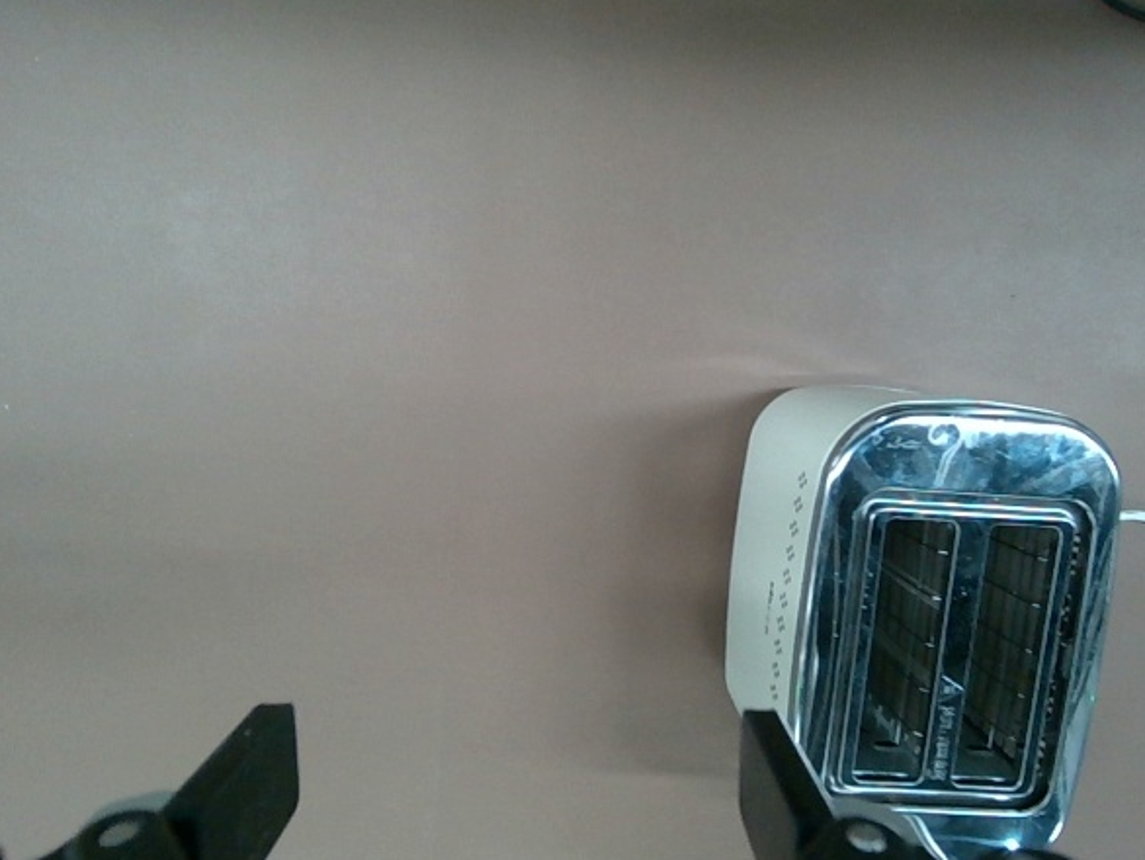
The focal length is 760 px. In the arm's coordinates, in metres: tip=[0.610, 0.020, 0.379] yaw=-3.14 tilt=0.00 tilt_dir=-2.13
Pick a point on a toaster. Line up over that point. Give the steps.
Toaster: pixel (923, 604)
Spot straight below the gripper: (554, 474)
Error right in the image ≈ 0.191 m
Error up in the image ≈ -0.046 m
Image right, in the arm's axes = (cos(yaw), sin(yaw)) = (cos(-3.14), sin(-3.14)) = (-1.000, -0.002)
Image up, in the arm's axes = (-sin(yaw), cos(yaw)) = (0.002, -1.000)
Move = error right × image right + error up × image up = 0.191 × (-1.000, -0.002) + (-0.046) × (0.002, -1.000) = (-0.191, 0.046) m
Goal = tip + move = (0.610, 0.020) + (-0.191, 0.046) = (0.419, 0.066) m
Distance to move = √((-0.191)² + 0.046²) = 0.196 m
Lined up before the move (within 0.02 m)? 0.196 ≥ 0.02, so no
